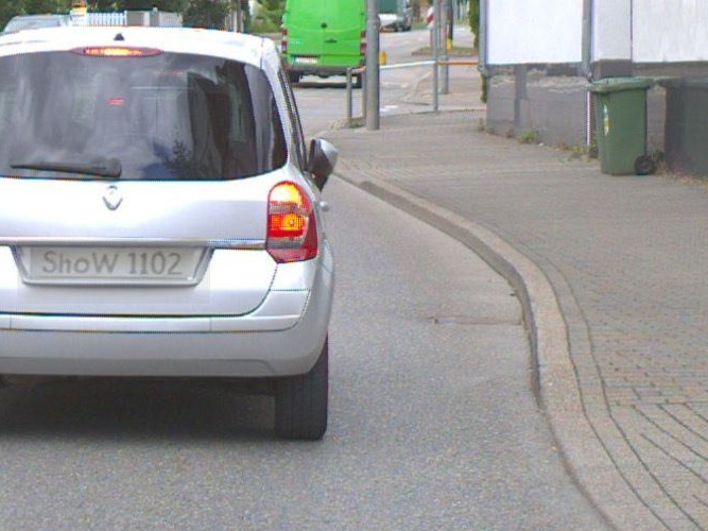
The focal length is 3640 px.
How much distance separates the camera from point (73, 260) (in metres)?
13.2

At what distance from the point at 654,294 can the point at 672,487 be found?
8162 mm

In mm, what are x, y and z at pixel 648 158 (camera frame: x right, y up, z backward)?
(2823, 1020, -35229)

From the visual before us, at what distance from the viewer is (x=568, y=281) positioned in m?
22.0

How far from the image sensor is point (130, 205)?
43.1ft

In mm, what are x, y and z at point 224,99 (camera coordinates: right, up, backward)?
(-474, 603, -13296)

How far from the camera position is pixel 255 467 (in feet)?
44.0

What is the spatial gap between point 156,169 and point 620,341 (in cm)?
505

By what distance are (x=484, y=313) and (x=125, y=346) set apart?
7.73 metres

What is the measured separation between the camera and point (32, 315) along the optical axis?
1313 cm

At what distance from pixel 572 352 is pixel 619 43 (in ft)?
76.4

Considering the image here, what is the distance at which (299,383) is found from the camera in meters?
13.2

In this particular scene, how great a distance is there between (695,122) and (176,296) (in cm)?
2257

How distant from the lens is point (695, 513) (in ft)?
39.8

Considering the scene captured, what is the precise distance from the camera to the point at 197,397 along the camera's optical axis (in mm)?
13856

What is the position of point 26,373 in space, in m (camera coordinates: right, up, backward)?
(-1.19, -0.39, -13.18)

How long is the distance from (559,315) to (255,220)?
21.7 feet

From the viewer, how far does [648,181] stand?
3419 centimetres
